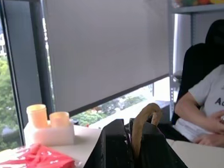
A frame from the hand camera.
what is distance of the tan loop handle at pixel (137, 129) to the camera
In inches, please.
3.0in, roughly.
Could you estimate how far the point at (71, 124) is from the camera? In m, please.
It's about 0.746m away.
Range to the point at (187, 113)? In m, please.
Depth: 1.034m.
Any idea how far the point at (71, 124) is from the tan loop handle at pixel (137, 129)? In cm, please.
Around 69.1cm.
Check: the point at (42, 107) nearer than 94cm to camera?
yes
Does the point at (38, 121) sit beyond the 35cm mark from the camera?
yes
